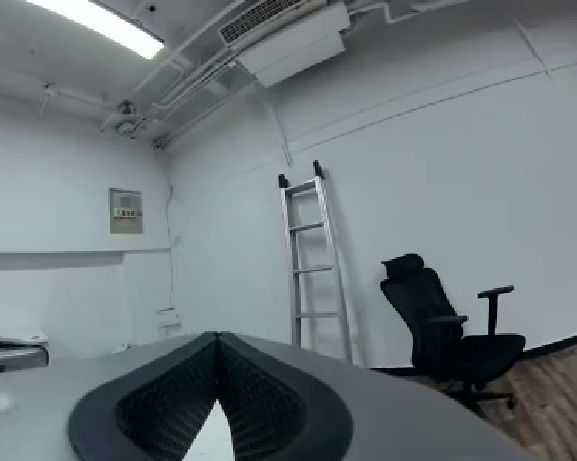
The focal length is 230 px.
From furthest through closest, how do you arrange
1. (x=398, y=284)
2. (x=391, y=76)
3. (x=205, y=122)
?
1. (x=205, y=122)
2. (x=391, y=76)
3. (x=398, y=284)

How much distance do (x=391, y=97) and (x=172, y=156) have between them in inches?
97.70

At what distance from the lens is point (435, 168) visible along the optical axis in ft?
5.20

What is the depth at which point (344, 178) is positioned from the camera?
1849 millimetres

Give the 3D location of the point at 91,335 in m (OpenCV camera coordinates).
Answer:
(-1.743, 1.004, 1.504)

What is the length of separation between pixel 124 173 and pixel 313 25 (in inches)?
90.44

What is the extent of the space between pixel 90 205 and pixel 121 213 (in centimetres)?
34.6

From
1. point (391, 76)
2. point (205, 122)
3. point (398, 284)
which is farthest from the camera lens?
point (205, 122)

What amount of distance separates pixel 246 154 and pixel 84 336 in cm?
235.3

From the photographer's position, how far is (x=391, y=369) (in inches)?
63.43

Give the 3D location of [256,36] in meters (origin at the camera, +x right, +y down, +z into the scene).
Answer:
(-0.154, -1.428, 1.396)

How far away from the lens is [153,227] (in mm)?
2331

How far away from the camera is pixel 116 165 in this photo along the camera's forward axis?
78.08 inches

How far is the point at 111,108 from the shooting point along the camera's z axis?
1620 mm

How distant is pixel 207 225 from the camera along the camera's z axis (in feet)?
7.62

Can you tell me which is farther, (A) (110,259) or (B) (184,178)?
(B) (184,178)

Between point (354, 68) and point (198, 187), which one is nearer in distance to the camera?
point (354, 68)

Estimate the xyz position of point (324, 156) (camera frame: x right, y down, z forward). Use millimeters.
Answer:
(314, -611, 1915)

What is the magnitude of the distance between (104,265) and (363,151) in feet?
8.40

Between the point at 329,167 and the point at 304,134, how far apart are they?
378mm

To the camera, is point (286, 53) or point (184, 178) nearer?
point (286, 53)

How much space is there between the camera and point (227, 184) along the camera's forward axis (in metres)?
2.26

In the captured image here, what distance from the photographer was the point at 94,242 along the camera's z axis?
1.67 metres
